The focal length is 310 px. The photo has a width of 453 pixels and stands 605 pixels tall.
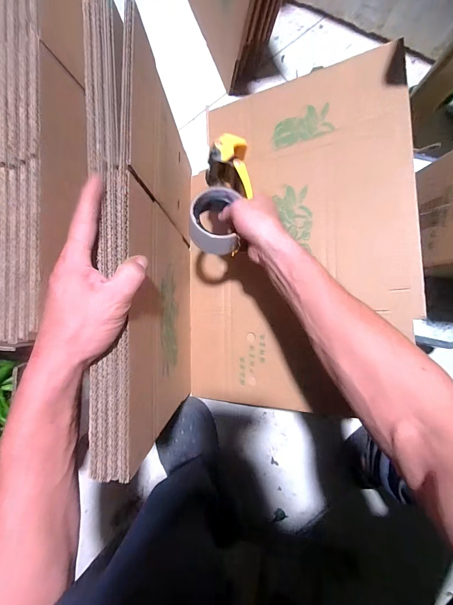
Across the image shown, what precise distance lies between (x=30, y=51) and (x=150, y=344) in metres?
0.312

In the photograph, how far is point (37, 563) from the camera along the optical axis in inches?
9.36

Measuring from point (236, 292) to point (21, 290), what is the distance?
14.16 inches

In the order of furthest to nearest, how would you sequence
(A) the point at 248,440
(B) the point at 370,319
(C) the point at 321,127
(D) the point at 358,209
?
(A) the point at 248,440 → (C) the point at 321,127 → (D) the point at 358,209 → (B) the point at 370,319

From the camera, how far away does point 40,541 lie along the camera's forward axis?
242 mm

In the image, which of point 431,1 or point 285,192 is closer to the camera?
point 285,192

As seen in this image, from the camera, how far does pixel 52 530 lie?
0.822 feet

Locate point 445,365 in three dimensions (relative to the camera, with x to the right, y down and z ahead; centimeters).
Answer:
(45.2, 13.0, 64.2)

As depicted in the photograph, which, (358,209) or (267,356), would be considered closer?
(358,209)

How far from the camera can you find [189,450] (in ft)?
1.888

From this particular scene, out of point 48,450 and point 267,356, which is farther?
point 267,356

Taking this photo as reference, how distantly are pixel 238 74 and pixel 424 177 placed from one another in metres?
0.408

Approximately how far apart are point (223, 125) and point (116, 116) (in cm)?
39.3

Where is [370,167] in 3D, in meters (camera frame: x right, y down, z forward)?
(0.227, -0.213, 0.492)

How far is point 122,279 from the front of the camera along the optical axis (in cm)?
26.8

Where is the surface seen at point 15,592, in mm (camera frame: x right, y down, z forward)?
(-154, 212, 228)

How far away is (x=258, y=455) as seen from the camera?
630 mm

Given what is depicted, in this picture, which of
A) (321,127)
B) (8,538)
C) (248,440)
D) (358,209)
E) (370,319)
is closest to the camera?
(8,538)

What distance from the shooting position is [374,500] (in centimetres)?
59.8

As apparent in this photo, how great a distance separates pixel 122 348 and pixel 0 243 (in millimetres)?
152

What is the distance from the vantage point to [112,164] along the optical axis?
0.290 metres

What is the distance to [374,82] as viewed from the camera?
20.34 inches

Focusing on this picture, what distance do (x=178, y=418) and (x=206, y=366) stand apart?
111mm
